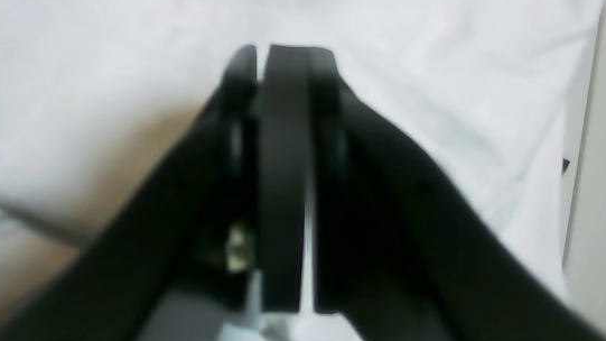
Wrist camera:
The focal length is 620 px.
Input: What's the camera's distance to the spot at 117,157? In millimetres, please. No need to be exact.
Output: 136 millimetres or so.
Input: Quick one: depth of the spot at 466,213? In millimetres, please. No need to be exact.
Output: Roughly 79 millimetres.
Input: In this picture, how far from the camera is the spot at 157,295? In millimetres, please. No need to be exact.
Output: That's 68 millimetres.
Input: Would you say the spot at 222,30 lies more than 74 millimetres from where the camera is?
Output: yes
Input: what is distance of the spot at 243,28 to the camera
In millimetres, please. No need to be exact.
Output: 147 millimetres or so.
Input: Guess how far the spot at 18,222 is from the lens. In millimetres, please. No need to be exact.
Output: Close to 132 millimetres.
